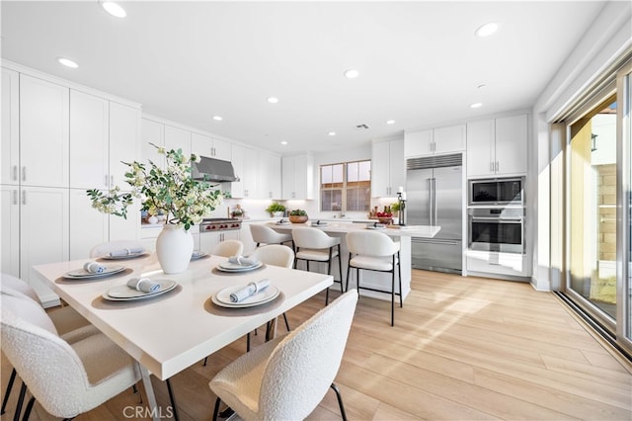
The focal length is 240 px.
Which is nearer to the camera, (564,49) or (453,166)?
(564,49)

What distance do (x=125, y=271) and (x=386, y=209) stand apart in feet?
9.98

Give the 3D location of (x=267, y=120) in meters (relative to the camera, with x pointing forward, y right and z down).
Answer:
(3.85, -0.77, -1.43)

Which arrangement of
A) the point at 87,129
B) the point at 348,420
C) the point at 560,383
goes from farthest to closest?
the point at 87,129 > the point at 560,383 > the point at 348,420

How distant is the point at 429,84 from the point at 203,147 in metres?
3.77

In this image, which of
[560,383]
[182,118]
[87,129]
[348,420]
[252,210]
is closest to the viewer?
[348,420]

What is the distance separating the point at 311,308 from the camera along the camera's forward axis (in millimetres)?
2691

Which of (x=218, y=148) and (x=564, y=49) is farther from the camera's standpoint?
(x=218, y=148)

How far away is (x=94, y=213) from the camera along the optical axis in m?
2.91

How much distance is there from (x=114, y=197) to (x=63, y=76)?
2412 mm

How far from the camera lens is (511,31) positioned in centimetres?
189

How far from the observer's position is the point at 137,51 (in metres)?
2.12

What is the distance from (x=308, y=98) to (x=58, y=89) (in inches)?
107

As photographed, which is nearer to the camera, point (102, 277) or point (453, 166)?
point (102, 277)

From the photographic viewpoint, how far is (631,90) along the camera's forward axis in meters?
1.81

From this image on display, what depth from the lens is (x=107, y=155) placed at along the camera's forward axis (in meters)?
2.99

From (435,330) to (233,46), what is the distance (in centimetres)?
307

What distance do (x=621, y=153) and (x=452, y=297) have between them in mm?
1981

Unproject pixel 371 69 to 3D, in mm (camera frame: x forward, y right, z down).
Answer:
(2432, 558, -1408)

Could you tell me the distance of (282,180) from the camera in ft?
21.0

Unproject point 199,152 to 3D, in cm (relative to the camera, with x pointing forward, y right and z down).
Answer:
(440, -210, -105)

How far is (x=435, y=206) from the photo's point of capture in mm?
4062

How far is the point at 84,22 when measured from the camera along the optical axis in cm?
179
